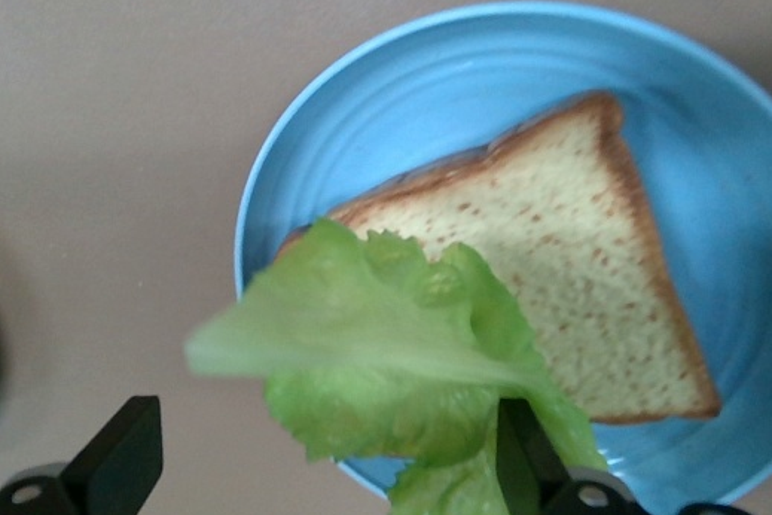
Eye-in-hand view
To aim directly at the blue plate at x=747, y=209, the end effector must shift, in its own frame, up.
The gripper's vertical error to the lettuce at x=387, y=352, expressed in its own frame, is 0.027 metres up.
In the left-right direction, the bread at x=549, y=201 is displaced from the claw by 0.066 metres right.
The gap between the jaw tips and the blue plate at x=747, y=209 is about 0.139 metres.
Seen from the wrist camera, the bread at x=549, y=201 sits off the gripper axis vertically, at 0.058 metres up.
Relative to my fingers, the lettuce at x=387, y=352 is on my right.
